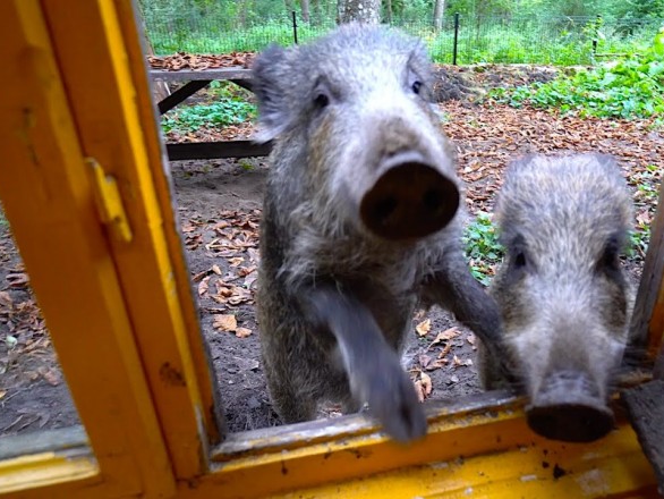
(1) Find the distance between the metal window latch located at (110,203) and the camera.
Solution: 57.1 centimeters.
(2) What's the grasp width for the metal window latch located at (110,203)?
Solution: 2.1 centimeters.
